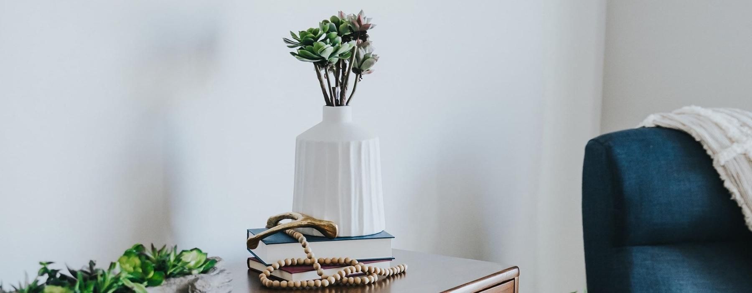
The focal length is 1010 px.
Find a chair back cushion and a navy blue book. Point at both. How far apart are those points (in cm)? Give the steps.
Chair back cushion: pixel (656, 190), depth ≈ 199.9 cm
Navy blue book: pixel (323, 246), depth ≈ 162.4 cm
Gap across the image ≈ 64.4 cm
Depth gap = 199.9 − 162.4 = 37.5 cm
Straight-line distance = √(gap across the image² + depth gap²) = √(64.4² + 37.5²) = 74.5 cm
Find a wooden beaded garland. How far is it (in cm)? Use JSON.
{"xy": [319, 271], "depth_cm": 157.3}
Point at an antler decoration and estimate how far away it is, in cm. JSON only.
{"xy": [293, 224], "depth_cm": 161.8}
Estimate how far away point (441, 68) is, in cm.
226.6
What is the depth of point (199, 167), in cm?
172.3
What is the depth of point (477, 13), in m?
2.379
